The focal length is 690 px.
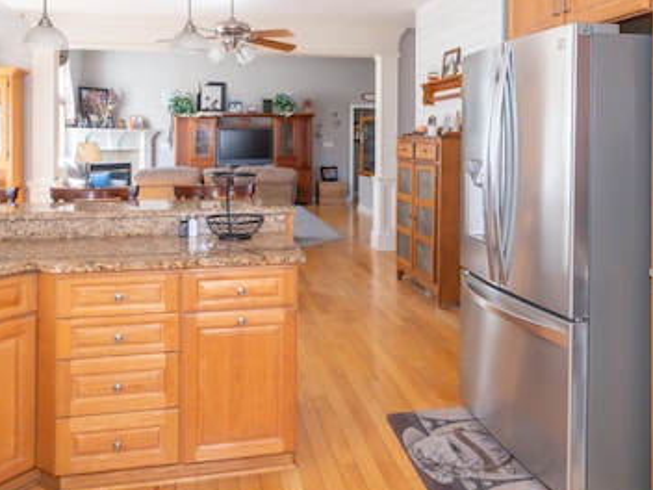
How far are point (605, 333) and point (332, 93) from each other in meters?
12.4

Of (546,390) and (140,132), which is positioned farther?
(140,132)

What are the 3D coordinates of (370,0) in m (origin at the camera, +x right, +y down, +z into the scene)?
(0.43, -2.38, 6.57)

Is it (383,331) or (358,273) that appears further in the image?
(358,273)

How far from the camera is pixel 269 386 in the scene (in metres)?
2.77

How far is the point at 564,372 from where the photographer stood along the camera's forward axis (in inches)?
97.3

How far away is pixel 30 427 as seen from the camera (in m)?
2.70

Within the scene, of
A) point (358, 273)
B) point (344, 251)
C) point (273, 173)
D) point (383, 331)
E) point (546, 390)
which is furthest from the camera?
point (273, 173)

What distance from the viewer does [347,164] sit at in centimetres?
1456

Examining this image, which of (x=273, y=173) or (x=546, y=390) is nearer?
(x=546, y=390)

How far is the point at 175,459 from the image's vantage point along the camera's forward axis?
9.00 feet

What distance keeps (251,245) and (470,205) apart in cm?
105

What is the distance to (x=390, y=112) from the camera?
818 cm

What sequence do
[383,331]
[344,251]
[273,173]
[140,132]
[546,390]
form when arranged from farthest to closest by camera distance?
1. [140,132]
2. [273,173]
3. [344,251]
4. [383,331]
5. [546,390]

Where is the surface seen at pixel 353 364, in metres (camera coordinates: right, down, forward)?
(0.17, 0.69, 4.13)

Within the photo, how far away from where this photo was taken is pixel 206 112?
44.2 feet

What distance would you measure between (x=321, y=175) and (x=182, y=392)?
1195 centimetres

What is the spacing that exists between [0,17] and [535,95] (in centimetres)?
721

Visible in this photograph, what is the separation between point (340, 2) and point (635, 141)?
4877 mm

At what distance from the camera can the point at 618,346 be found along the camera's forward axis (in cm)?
244

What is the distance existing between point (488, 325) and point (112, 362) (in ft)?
5.04

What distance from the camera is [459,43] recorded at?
5.88 m

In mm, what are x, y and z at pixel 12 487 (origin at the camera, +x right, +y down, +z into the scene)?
(-1121, 861, 2673)
